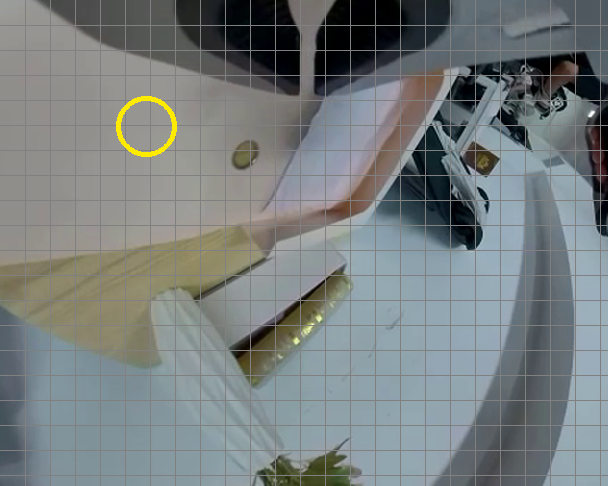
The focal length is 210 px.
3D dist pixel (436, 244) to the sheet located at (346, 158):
26 inches
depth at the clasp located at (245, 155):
7 inches
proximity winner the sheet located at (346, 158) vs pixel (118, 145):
pixel (118, 145)
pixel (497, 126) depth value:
64 inches
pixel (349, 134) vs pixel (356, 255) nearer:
pixel (349, 134)
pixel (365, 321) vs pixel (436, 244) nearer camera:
pixel (365, 321)
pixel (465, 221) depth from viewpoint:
25 inches
